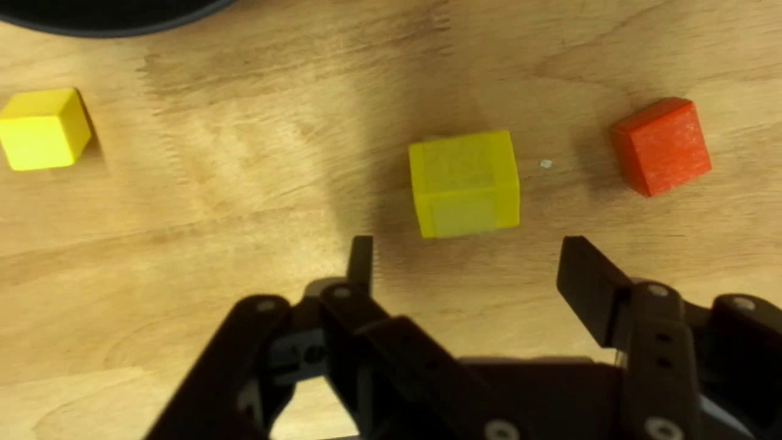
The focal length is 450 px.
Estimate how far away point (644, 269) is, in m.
0.226
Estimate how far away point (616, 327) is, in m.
0.130
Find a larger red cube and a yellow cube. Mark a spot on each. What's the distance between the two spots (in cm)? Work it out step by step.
Larger red cube: at (658, 136), depth ≈ 18.5 cm
Yellow cube: at (462, 167), depth ≈ 17.6 cm
Gap in the image plane ≈ 8.3 cm
Depth gap = 18.5 − 17.6 = 0.9 cm
Straight-line distance = √(gap in the image plane² + depth gap²) = √(8.3² + 0.9²) = 8.3 cm
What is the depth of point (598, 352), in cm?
24.5
